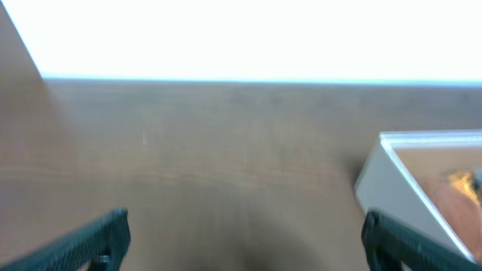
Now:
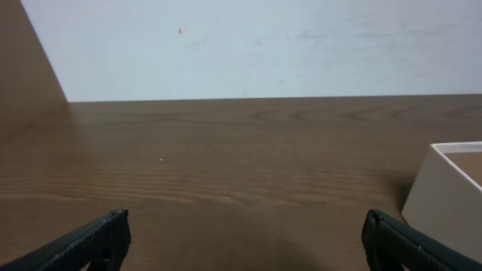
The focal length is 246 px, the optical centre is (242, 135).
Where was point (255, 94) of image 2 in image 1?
[233, 75]
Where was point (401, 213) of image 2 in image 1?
[353, 188]
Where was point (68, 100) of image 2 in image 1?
[43, 76]
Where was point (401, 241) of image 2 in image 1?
on the gripper
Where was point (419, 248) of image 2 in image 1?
on the gripper
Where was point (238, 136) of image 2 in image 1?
[216, 118]
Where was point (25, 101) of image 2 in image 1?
out of view
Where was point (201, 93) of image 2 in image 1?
[180, 73]
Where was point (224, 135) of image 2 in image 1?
[203, 116]
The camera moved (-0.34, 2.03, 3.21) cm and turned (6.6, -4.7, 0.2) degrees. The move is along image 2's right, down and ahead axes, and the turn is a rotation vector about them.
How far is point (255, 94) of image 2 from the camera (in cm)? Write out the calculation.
Match in image 1: (233, 75)
Lens distortion: small
Without the rotation = (233, 75) rotated by (-6.6, 4.7, -0.2) degrees = (253, 104)
Shift in y = 104 − 94 = 10 px
Pixels from centre = 104 − 135 = -31 px
Depth = (focal length × move down − pixels from centre × move ahead) / shift = (246 × 2.03 − (-31) × 3.21) / 10 = (499.38 − (-99.51)) / 10 = 598.89 / 10 = 59.9 cm
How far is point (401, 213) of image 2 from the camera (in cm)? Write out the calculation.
Match in image 1: (353, 188)
Lens distortion: small
Without the rotation = (353, 188) rotated by (-6.6, 4.7, -0.2) degrees = (383, 221)
Shift in x = 383 − 401 = -18 px
Pixels from centre = 383 − 242 = 141 px
Depth = (focal length × move right − pixels from centre × move ahead) / shift = (246 × (-0.34) − 141 × 3.21) / (-18) = (-83.64 − 452.61) / (-18) = -536.25 / (-18) = 29.8 cm
